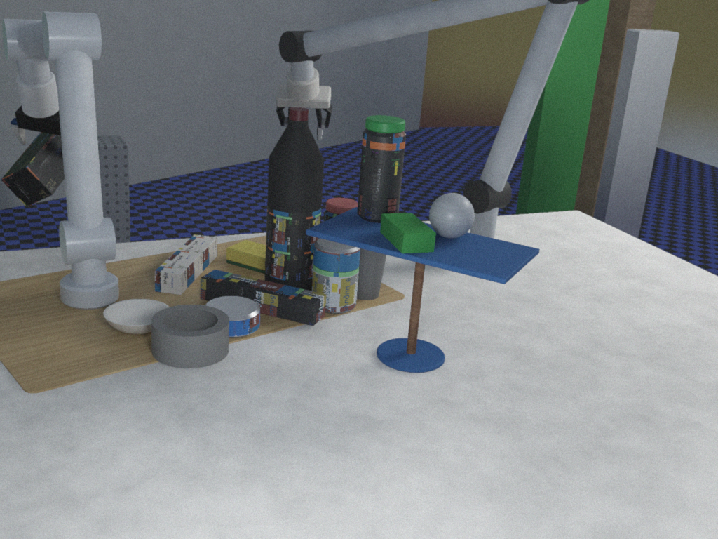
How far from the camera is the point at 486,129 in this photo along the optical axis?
6.730 m

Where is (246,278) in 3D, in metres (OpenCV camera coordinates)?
(-0.183, 0.014, 1.367)

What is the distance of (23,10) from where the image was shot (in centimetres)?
381.3

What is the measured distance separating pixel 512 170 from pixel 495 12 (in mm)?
4108

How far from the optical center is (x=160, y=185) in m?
4.576

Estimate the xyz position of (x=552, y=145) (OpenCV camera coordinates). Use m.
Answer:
(0.745, -0.477, 3.242)

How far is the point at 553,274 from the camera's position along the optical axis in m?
1.605

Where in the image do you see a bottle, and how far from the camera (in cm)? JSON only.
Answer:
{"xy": [293, 203], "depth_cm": 131.9}

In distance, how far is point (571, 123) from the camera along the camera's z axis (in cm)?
324.4

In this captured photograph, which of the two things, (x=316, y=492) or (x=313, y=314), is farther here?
(x=313, y=314)

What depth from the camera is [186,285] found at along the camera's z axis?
1.398 m

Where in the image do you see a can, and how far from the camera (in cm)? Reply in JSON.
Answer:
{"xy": [238, 314], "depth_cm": 124.0}

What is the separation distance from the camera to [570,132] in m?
3.256

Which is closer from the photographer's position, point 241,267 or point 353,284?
point 353,284

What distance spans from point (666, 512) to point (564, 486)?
4.38 inches

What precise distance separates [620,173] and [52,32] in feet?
6.214

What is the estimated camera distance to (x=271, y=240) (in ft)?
4.447

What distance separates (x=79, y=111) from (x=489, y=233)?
76.3cm

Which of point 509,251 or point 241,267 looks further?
point 241,267
